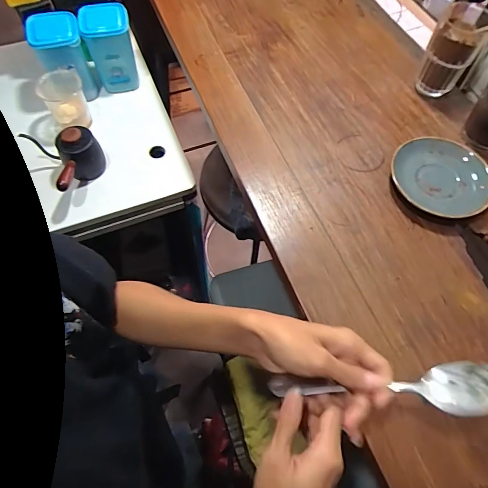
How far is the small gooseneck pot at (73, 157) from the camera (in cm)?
70.2
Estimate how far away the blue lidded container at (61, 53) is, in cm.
78.4
